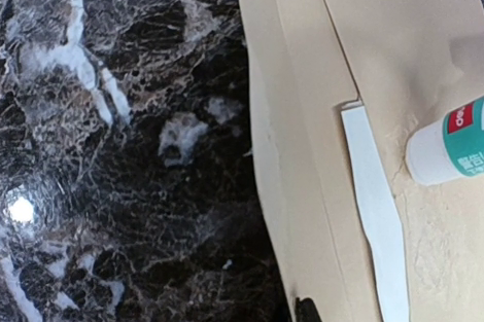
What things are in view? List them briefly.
Dark marbled surface, cream surface, white strip, labelled white-and-teal container
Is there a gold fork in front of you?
No, there is no gold fork in view.
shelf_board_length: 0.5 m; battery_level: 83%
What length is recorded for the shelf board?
0.5 m
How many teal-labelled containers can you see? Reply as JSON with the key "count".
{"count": 1}
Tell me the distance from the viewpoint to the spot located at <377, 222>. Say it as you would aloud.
Five inches
